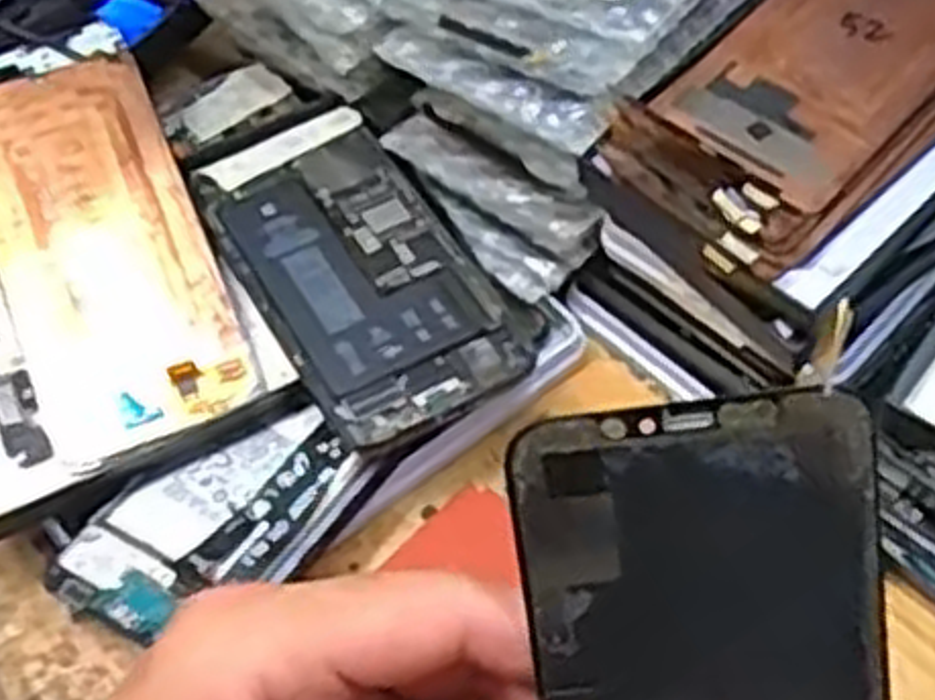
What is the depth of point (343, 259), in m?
0.472
